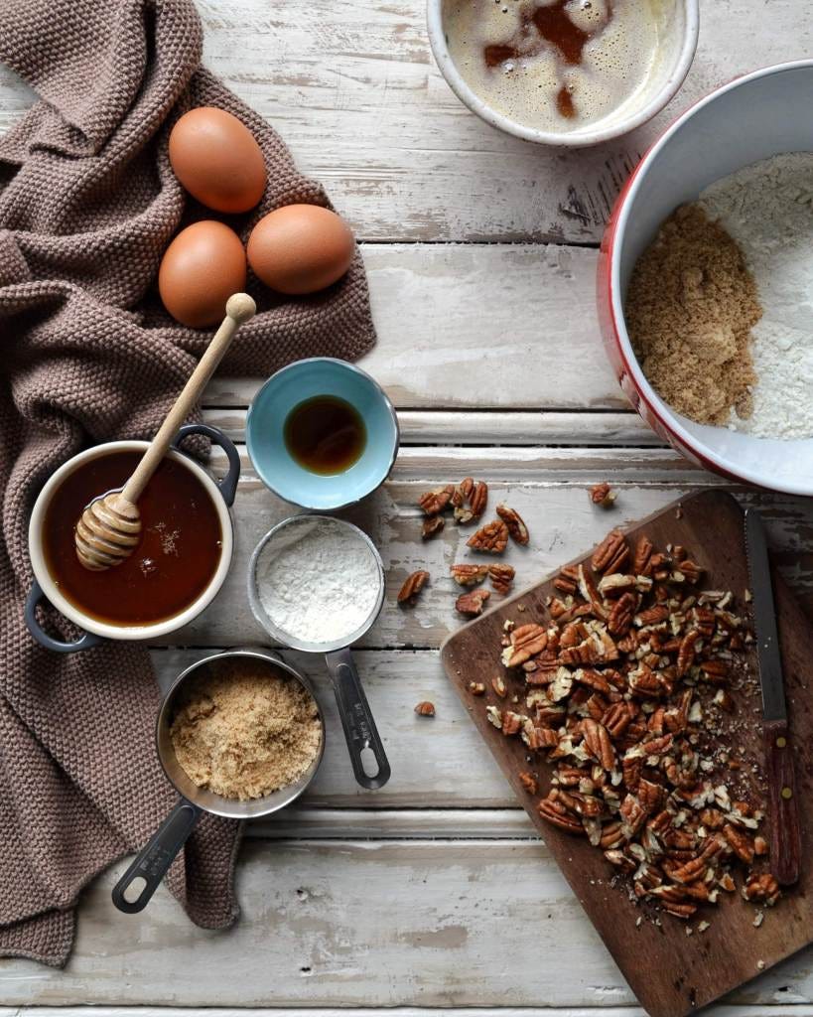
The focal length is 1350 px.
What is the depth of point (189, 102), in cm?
72.8
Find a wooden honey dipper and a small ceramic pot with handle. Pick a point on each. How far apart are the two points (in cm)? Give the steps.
Wooden honey dipper: pixel (121, 507), depth ~ 69.0 cm
Small ceramic pot with handle: pixel (109, 628), depth ~ 70.9 cm
Offset in the image plane ~ 6.4 cm
Depth offset = 70.9 - 69.0 = 1.9 cm
Total distance = sqrt(offset in the image plane**2 + depth offset**2) = sqrt(6.4**2 + 1.9**2) = 6.7 cm
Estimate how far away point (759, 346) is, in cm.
71.0
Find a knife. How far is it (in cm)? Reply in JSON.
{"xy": [772, 707], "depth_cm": 73.8}
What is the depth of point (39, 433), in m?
0.731
